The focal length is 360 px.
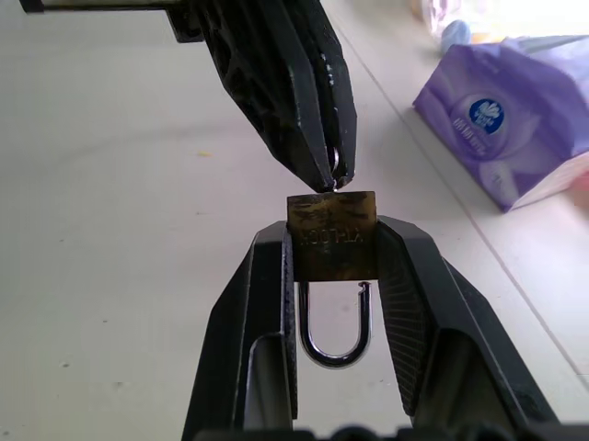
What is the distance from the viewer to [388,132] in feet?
1.007

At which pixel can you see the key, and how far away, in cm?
(334, 169), 10.5 cm

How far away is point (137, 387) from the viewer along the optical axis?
15.6 centimetres

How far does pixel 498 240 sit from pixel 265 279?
25.4 centimetres

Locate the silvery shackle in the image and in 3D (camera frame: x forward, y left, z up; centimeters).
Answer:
[337,360], at (10.2, -1.3, -4.0)

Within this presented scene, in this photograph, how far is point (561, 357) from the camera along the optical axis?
0.217m

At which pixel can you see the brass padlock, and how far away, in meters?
[330, 242], 0.095 meters

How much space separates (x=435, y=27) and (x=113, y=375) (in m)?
0.373

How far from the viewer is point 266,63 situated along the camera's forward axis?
9.2 centimetres

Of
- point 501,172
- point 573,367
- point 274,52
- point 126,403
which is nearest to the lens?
point 274,52

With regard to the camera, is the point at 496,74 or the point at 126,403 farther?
the point at 496,74

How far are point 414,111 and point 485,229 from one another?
0.130 metres

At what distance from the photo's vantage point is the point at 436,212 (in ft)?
0.884

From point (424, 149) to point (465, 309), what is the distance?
10.55 inches

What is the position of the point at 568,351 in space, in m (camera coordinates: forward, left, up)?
(0.220, -0.171, -0.081)

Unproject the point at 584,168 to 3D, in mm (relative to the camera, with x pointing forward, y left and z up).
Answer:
(264, -217, 38)

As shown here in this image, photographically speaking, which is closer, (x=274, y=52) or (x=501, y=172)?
(x=274, y=52)

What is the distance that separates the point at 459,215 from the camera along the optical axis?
0.273 metres

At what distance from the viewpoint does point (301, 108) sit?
9.3 cm

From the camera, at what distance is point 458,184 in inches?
11.40
